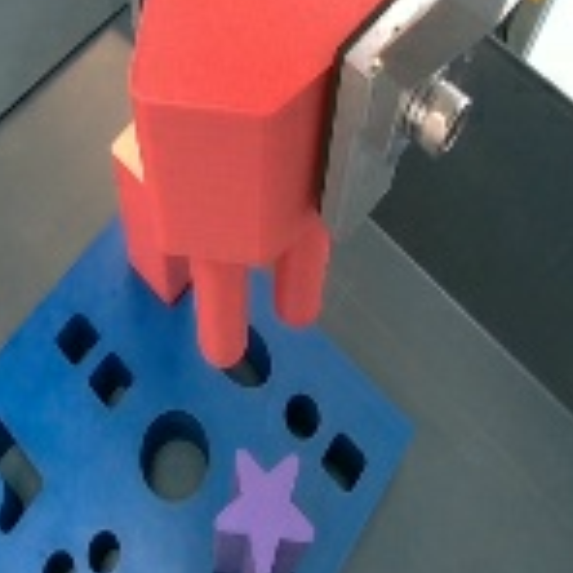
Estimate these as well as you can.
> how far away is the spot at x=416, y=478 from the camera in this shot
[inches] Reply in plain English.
The z-distance from the camera to the spot at x=416, y=478 is 17.5 inches.
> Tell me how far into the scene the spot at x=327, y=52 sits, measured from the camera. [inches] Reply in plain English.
The camera sees the spot at x=327, y=52 at a depth of 4.4 inches.
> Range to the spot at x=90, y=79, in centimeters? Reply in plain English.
The spot at x=90, y=79 is at a depth of 53.1 centimeters.
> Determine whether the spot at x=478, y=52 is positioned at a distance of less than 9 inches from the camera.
no
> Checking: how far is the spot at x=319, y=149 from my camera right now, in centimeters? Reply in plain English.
The distance between the lens and the spot at x=319, y=149 is 12.7 centimeters.
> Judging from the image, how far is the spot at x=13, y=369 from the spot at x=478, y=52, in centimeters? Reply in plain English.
Measured point to point, the spot at x=13, y=369 and the spot at x=478, y=52 are 34.1 centimeters apart.
